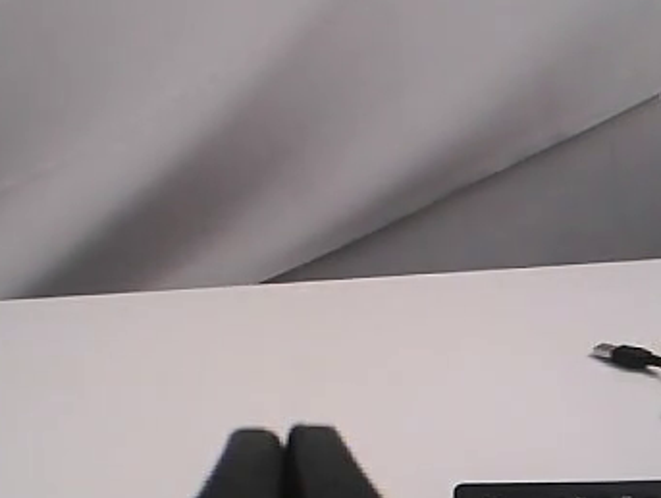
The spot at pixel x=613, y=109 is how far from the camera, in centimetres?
78.9 cm
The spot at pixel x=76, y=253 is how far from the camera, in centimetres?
75.7 cm
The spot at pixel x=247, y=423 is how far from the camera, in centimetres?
50.8 cm
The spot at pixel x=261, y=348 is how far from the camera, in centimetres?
57.4 cm
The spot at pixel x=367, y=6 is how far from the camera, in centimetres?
70.8 cm
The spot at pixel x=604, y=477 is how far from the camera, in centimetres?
45.7 cm
